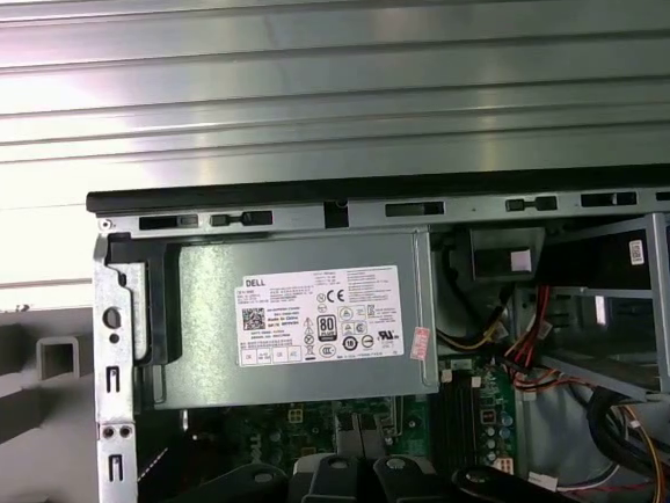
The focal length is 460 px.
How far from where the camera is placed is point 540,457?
0.36 m

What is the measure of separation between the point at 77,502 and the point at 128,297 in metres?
0.26

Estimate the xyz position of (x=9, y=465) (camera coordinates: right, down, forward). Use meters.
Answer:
(-0.255, 0.168, 0.350)

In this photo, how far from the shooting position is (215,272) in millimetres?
214

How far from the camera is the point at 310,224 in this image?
8.17 inches

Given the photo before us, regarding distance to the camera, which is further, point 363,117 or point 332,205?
point 363,117

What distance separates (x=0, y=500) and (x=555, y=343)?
44.6 cm

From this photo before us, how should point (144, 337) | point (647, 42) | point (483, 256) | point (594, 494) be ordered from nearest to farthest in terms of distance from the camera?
point (144, 337) → point (483, 256) → point (594, 494) → point (647, 42)

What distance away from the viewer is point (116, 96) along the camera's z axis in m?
0.38

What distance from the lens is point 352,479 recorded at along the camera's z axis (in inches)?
4.01

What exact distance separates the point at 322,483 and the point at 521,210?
0.16 meters

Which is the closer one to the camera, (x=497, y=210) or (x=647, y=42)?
(x=497, y=210)

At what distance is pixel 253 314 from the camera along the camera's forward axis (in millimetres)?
214

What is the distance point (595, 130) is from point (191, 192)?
349mm

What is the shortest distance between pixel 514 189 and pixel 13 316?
0.38 m

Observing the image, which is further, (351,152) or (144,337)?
(351,152)

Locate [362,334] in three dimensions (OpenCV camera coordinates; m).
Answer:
(0.013, 0.039, 0.215)

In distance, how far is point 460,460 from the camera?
1.131ft

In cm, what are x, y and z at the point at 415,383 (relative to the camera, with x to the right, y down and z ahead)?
(3.8, 6.2, 21.4)

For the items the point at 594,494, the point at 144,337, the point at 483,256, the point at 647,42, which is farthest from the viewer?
the point at 647,42

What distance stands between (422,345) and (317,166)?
0.683 feet

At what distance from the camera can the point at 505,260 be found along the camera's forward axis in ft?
0.73

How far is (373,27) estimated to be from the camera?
388mm
